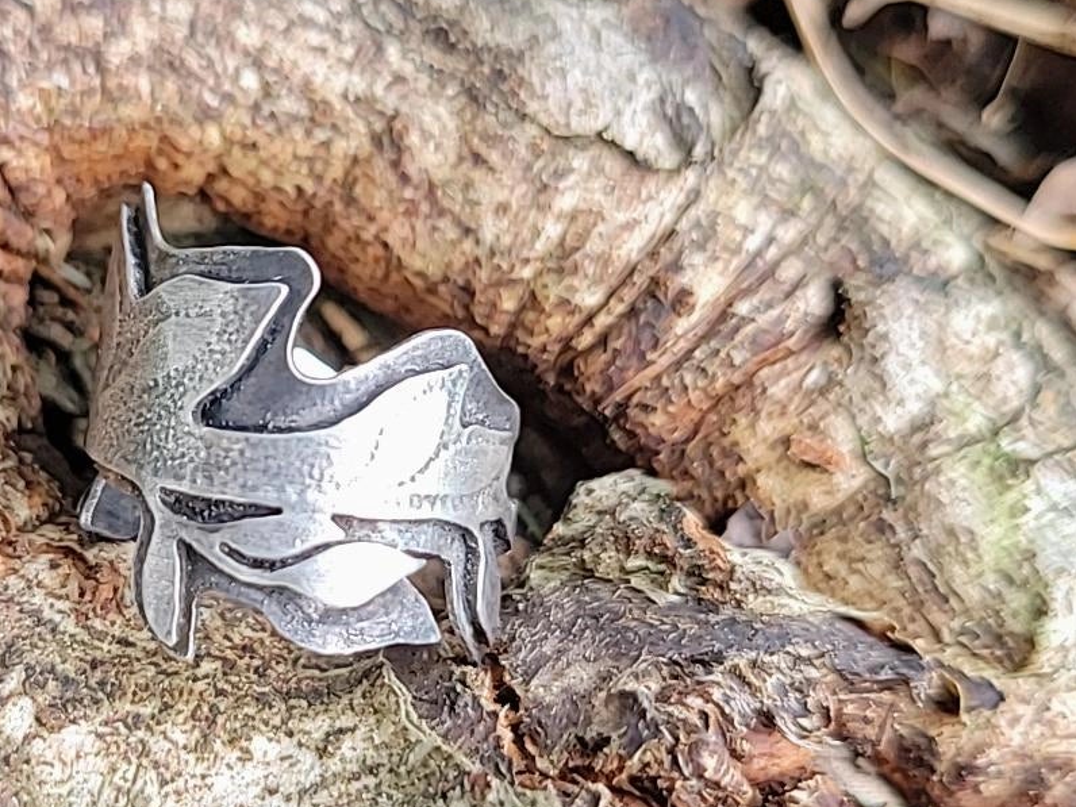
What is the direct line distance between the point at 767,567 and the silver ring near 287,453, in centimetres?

2.8 cm.

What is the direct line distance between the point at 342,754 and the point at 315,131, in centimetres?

3.4 cm.

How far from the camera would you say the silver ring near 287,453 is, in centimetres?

13.8 cm.

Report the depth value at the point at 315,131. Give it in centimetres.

13.3 cm.

